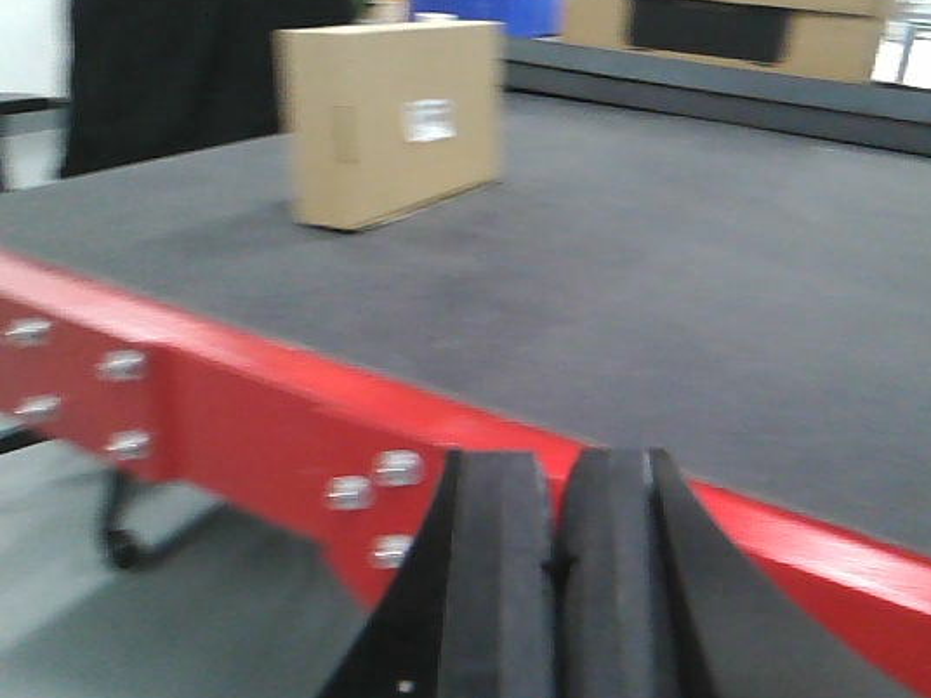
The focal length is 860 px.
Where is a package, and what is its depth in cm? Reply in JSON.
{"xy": [391, 106], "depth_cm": 68.7}
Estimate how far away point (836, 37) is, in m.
1.32
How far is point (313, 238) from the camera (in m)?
0.67
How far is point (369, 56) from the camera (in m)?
0.65
